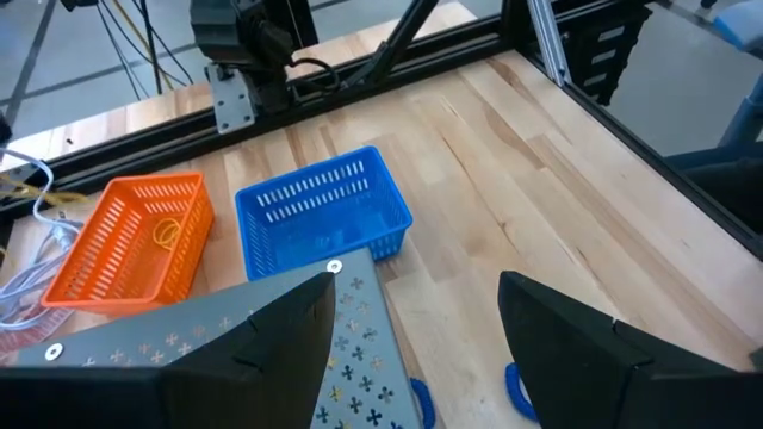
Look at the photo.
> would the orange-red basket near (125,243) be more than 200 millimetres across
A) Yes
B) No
B
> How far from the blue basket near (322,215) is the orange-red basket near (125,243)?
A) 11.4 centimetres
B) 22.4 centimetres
B
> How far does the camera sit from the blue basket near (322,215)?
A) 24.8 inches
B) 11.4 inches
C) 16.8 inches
C
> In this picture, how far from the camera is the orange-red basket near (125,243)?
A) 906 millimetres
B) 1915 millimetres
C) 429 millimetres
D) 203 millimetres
C
